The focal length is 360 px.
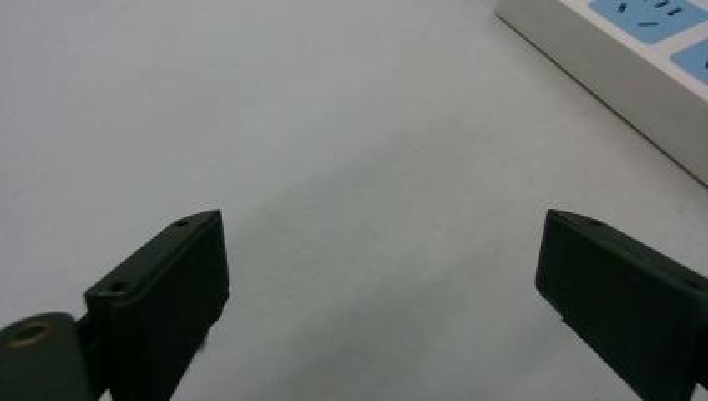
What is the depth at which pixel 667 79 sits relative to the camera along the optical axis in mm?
139

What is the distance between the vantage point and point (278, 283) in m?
0.143

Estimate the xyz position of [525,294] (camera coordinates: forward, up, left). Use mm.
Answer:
(131, -34, -62)

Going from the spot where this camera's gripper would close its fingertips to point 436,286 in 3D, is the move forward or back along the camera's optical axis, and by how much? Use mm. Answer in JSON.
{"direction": "forward", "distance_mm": 23}

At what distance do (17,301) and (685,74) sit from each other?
28.1cm

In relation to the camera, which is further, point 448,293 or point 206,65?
point 206,65

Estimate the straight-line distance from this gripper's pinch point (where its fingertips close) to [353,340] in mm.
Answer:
46

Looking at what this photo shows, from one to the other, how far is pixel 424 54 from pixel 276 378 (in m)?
0.178

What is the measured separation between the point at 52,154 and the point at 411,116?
19.2cm

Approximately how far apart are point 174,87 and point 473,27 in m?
0.180

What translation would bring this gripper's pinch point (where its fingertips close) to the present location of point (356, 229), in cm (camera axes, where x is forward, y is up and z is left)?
(3.9, -0.5, 0.9)

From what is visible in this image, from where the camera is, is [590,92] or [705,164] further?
[590,92]

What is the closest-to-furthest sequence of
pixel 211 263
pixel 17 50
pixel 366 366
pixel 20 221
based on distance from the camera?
pixel 211 263 → pixel 366 366 → pixel 20 221 → pixel 17 50

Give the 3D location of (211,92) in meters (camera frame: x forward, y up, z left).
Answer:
(0.206, 0.062, 0.082)

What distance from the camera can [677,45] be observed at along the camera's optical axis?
144mm

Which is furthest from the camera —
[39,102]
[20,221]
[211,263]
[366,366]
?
[39,102]

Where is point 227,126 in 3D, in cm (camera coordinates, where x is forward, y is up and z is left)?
(19.1, 3.9, 6.7)

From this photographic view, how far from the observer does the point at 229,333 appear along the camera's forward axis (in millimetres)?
135

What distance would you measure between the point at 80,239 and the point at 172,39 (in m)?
0.145

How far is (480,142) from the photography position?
0.553ft

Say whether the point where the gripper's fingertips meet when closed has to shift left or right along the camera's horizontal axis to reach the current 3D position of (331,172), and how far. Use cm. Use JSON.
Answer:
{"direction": "left", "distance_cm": 2.0}

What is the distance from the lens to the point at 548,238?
0.287ft

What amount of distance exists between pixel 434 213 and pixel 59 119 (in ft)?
0.713

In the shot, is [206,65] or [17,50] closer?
[206,65]

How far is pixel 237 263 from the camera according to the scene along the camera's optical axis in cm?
14.9

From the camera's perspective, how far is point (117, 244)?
160 millimetres

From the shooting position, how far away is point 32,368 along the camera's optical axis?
0.050 metres
